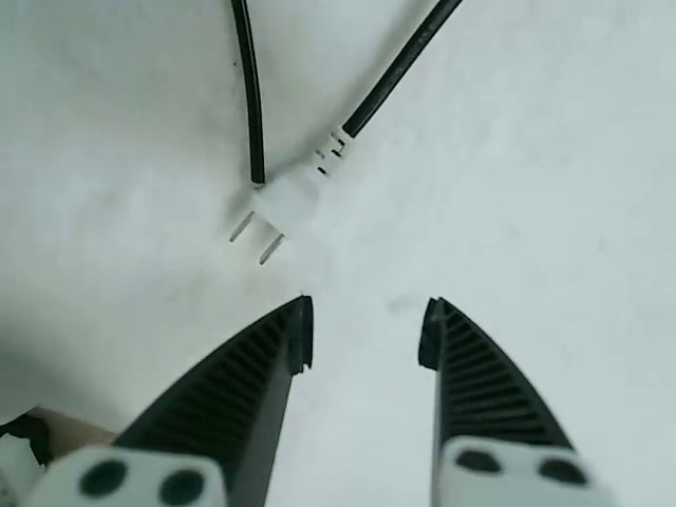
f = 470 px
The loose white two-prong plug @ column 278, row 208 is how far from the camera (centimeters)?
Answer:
16.9 centimeters
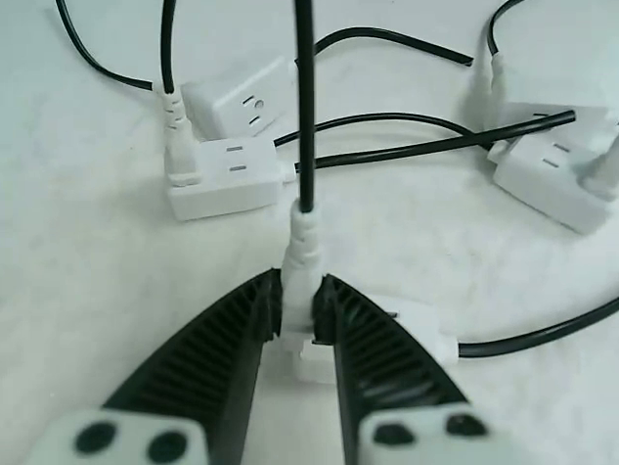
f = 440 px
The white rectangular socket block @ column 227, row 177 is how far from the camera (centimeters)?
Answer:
18.0 centimeters
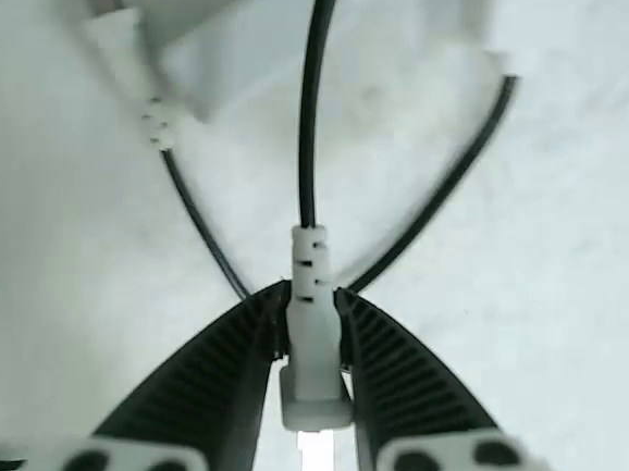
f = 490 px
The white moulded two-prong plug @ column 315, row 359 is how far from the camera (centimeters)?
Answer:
11.6 centimeters
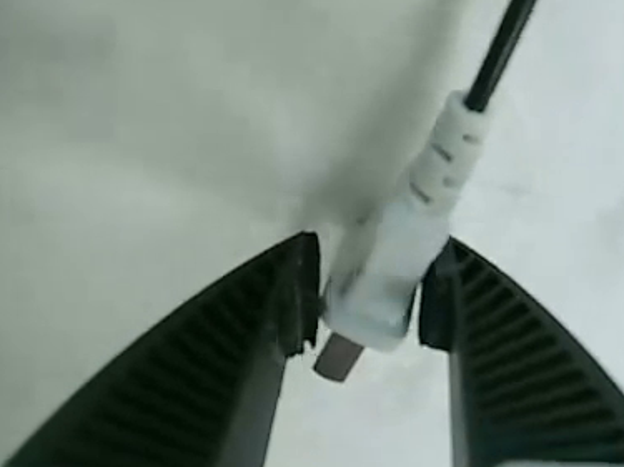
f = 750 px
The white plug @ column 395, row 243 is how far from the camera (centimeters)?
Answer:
11.9 centimeters
